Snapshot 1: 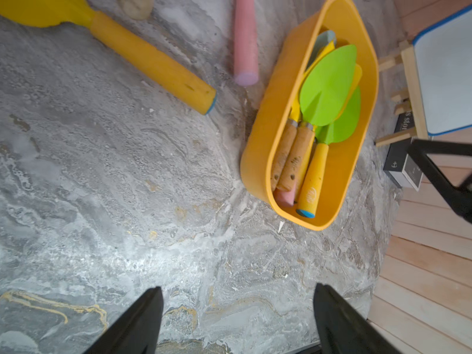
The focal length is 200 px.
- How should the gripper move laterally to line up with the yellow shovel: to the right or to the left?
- Left
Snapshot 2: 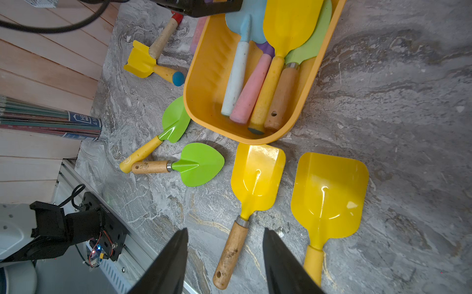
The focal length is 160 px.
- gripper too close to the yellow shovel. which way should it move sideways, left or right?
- Left
